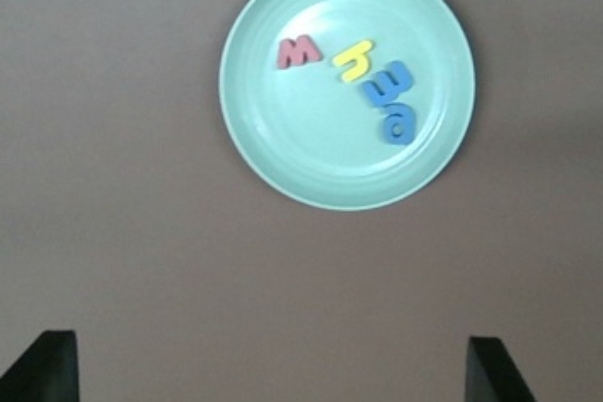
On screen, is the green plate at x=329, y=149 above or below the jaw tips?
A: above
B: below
A
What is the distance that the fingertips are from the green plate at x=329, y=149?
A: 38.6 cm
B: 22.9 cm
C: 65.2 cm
A
